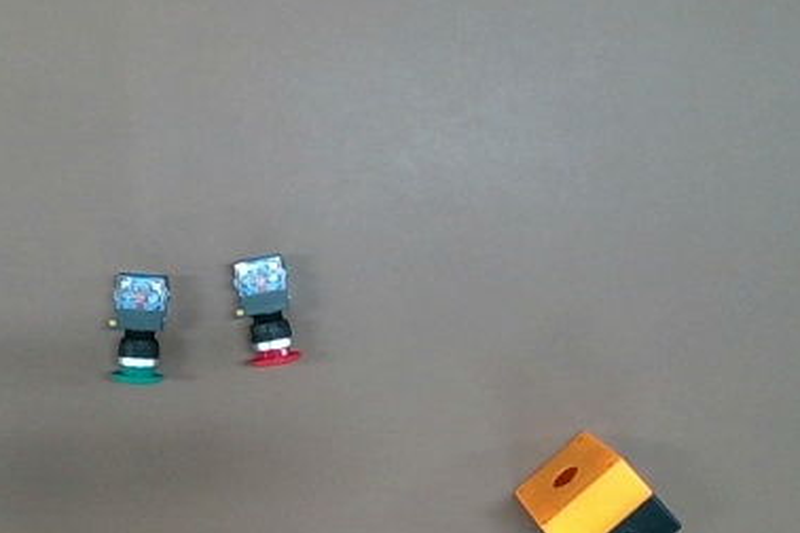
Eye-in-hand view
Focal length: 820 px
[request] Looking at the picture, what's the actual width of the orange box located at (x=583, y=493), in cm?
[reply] 6.9 centimeters.
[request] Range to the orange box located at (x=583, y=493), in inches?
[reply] 21.4 inches.
